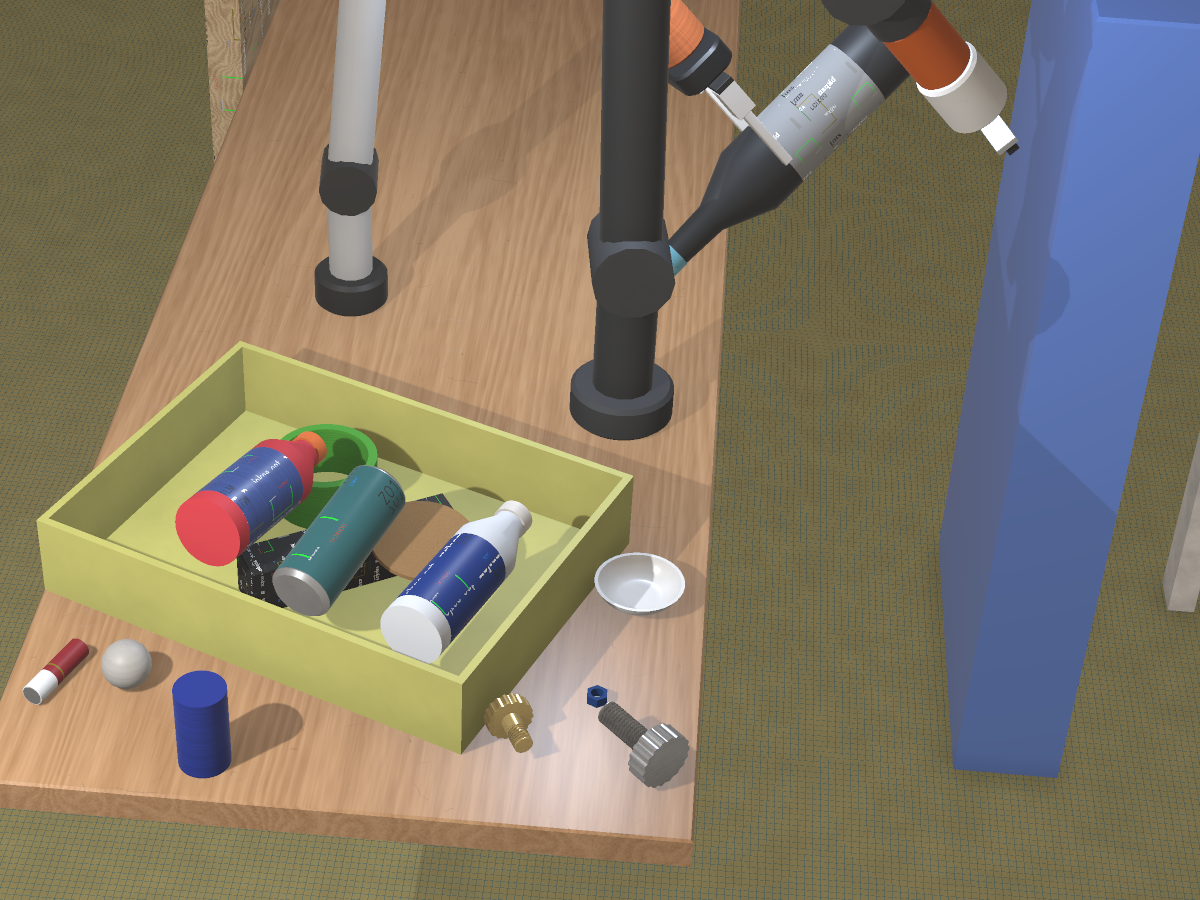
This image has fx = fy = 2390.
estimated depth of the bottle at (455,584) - 189 centimetres
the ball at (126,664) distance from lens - 189 centimetres
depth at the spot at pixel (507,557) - 194 centimetres
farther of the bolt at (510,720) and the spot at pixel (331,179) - the spot at pixel (331,179)
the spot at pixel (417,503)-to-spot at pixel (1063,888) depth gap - 99 centimetres
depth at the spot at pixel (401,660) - 184 centimetres
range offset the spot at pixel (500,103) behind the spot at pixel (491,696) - 81 centimetres
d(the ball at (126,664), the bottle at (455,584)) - 27 centimetres
